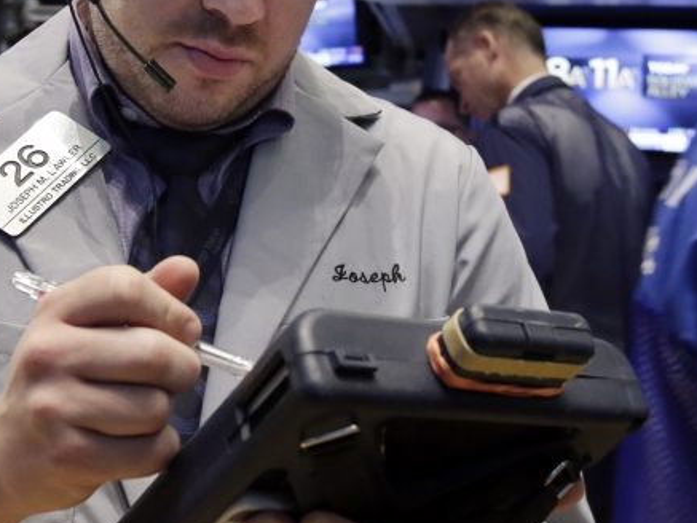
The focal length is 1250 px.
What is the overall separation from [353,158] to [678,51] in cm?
361

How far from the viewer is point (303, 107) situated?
3.78 ft

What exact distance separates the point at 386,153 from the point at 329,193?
0.09m

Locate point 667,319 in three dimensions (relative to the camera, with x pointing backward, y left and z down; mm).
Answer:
(-1374, -345, 62)

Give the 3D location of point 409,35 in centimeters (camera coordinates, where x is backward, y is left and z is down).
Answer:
(-549, -27, -99)

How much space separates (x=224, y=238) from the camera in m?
1.10

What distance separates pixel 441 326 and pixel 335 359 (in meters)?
0.08

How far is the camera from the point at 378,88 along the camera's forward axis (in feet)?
17.4

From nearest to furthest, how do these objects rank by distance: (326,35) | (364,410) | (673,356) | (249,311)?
(364,410) → (249,311) → (673,356) → (326,35)

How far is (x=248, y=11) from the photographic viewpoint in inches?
41.1

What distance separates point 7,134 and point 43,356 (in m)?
0.40

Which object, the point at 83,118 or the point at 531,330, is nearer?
the point at 531,330

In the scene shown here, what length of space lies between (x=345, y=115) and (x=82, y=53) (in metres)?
0.25

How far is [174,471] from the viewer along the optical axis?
75 centimetres

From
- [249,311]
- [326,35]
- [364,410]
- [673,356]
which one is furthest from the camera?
[326,35]

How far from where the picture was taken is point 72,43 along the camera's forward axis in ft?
3.77

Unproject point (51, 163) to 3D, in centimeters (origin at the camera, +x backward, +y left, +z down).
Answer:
(-105, 25, -8)

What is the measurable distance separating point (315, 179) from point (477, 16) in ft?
9.16

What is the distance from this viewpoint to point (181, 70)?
3.52 ft

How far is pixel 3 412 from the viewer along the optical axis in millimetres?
751

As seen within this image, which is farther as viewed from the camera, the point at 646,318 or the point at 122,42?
the point at 646,318

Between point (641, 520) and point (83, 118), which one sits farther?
point (641, 520)

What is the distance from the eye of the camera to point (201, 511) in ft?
2.35
